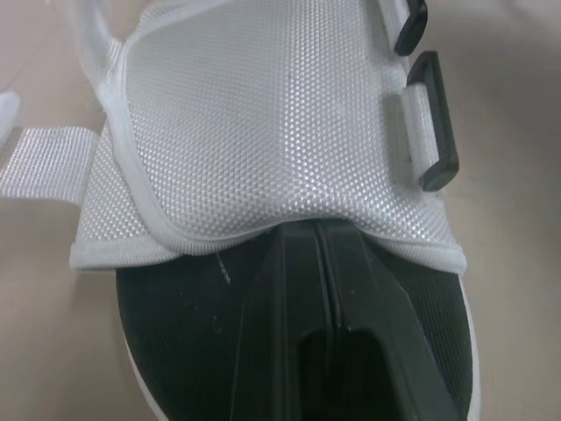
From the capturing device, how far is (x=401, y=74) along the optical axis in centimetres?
10.7

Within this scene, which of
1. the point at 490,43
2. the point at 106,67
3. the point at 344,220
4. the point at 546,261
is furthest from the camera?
the point at 490,43

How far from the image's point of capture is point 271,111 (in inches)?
3.86

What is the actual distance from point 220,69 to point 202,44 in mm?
18

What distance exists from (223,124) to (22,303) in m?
0.091

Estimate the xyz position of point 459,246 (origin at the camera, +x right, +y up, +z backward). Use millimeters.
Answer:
(48, -10, -94)

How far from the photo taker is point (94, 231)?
0.332 ft

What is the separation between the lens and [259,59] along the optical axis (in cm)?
11.0

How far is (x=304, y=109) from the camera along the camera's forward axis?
9.7 cm

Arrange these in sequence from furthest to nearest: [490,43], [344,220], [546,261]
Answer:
[490,43]
[546,261]
[344,220]

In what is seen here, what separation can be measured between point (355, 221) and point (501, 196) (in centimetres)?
6.4

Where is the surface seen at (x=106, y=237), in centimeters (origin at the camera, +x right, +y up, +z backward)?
(-5.1, -0.8, -9.9)

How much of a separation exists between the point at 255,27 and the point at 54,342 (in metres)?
0.122

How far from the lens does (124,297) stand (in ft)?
0.320

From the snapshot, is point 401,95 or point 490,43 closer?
point 401,95

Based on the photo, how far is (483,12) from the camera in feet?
0.647

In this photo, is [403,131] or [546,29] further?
[546,29]

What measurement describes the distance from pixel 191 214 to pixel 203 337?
32mm

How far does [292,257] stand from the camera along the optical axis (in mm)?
67

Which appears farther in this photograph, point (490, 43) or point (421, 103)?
point (490, 43)

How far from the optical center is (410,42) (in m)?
0.108

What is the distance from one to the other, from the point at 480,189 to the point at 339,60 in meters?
0.064

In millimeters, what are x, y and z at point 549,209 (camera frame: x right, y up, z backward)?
(87, 1, -112)
